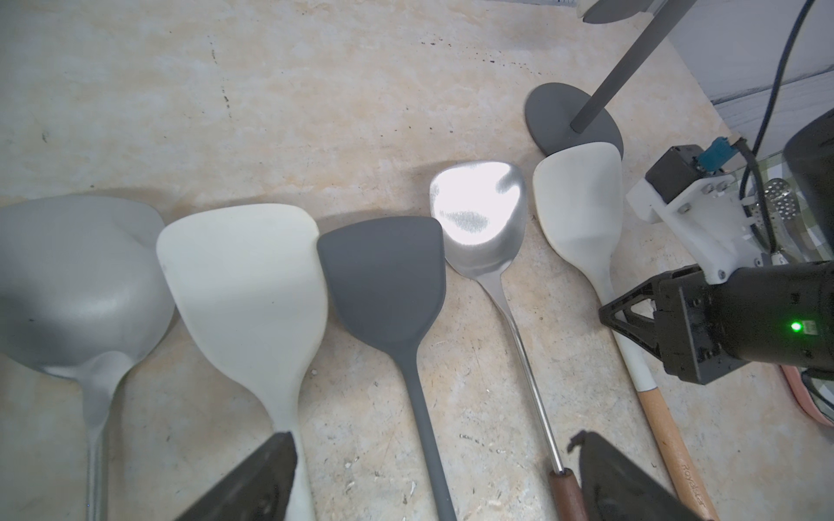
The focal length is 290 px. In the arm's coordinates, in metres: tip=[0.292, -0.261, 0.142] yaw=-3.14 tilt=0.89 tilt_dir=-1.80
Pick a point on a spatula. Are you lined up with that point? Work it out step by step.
Spatula: pixel (239, 257)
Where the gripper would land, going straight down: (379, 420)
Gap right in the picture ≈ -0.097 m
Gap up in the picture ≈ 0.089 m
Picture right, in the arm's axes = (cos(yaw), sin(yaw)) = (cos(-3.14), sin(-3.14)) = (-1.000, -0.002)
Picture up, in the arm's axes = (-sin(yaw), cos(yaw)) = (0.002, -1.000)
Move = gap right · picture right + gap up · picture up = -0.097 · (-1.000, -0.002) + 0.089 · (0.002, -1.000) = (0.097, -0.089) m
New position = tip + move = (0.292, -0.261) + (0.097, -0.089) = (0.389, -0.350) m
Length of the move = √(0.097² + (-0.089)²) = 0.132 m
Lined up (within 0.02 m)? 0.132 ≥ 0.02, so no
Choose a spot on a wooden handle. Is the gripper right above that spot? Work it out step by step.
Wooden handle: pixel (684, 476)
Where the gripper would land, going straight down: (379, 420)
Gap right in the picture ≈ 0.257 m
Gap up in the picture ≈ -0.042 m
Picture right, in the arm's axes = (cos(yaw), sin(yaw)) = (cos(-3.14), sin(-3.14)) = (-1.000, -0.002)
Picture up, in the arm's axes = (-sin(yaw), cos(yaw)) = (0.002, -1.000)
Move = gap right · picture right + gap up · picture up = 0.257 · (-1.000, -0.002) + (-0.042) · (0.002, -1.000) = (-0.257, 0.041) m
New position = tip + move = (0.292, -0.261) + (-0.257, 0.041) = (0.035, -0.220) m
Length of the move = √((-0.257)² + 0.041²) = 0.260 m
Lined up (within 0.02 m)? 0.260 ≥ 0.02, so no
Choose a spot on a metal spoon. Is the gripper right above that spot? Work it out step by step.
Metal spoon: pixel (85, 297)
Where the gripper would land, going straight down: (379, 420)
Gap right in the picture ≈ -0.179 m
Gap up in the picture ≈ 0.065 m
Picture right, in the arm's axes = (cos(yaw), sin(yaw)) = (cos(-3.14), sin(-3.14)) = (-1.000, -0.002)
Picture up, in the arm's axes = (-sin(yaw), cos(yaw)) = (0.002, -1.000)
Move = gap right · picture right + gap up · picture up = -0.179 · (-1.000, -0.002) + 0.065 · (0.002, -1.000) = (0.179, -0.065) m
New position = tip + move = (0.292, -0.261) + (0.179, -0.065) = (0.471, -0.326) m
Length of the move = √(0.179² + (-0.065)²) = 0.190 m
Lined up (within 0.02 m)? 0.190 ≥ 0.02, so no
